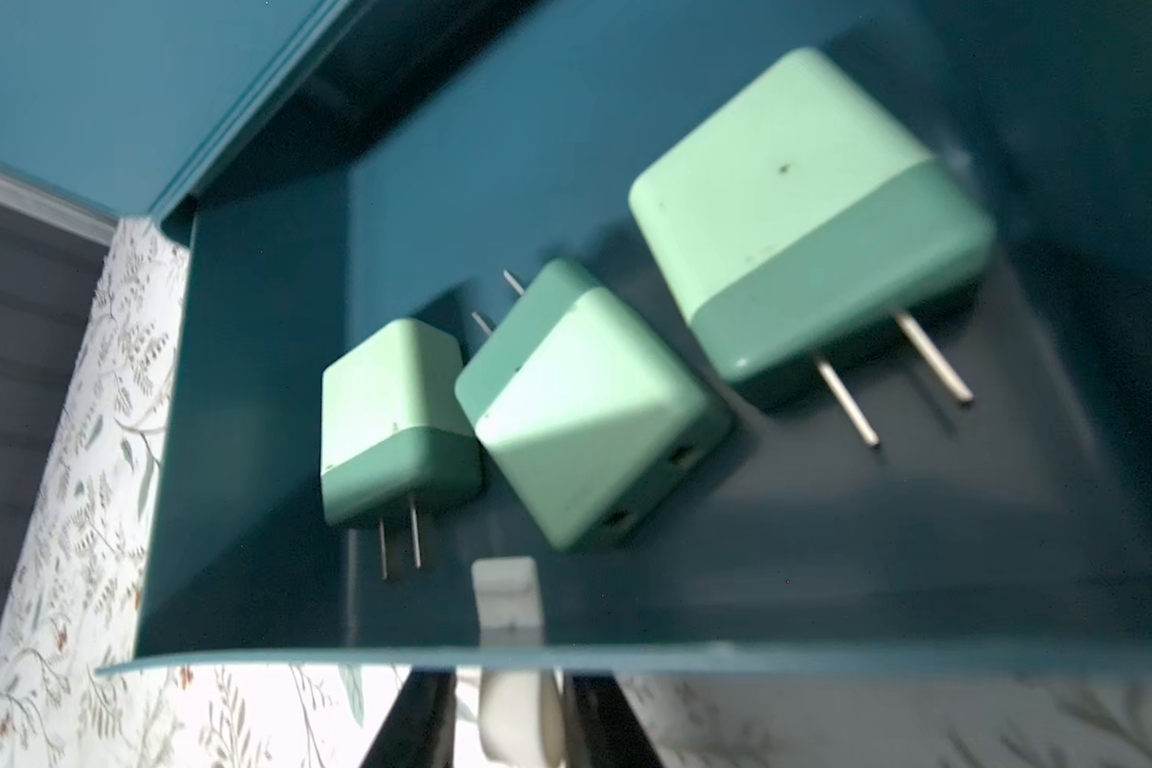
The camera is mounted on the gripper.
Suppose the mint green rounded-cube plug located at column 595, row 418 is rotated so it points at the mint-green rounded-cube plug located at column 399, row 448. Does it then point right or left in the camera's view?
left

Which way would you flick the mint green rounded-cube plug located at column 595, row 418, right or left from the camera's view, to widen its gap to the mint-green rounded-cube plug located at column 399, row 448?
right

